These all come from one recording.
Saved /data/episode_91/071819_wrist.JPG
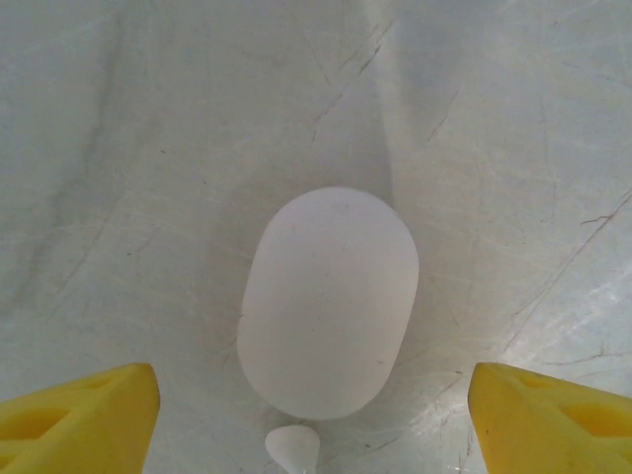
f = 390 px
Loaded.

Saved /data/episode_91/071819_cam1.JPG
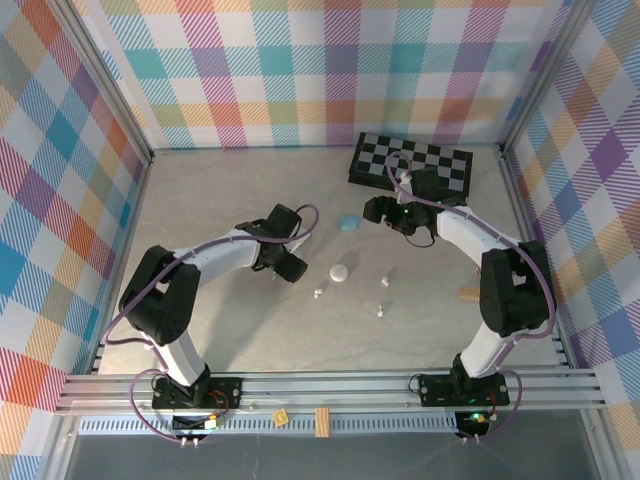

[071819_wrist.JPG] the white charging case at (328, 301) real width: 40 mm.
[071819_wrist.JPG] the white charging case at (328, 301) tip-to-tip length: 59 mm.
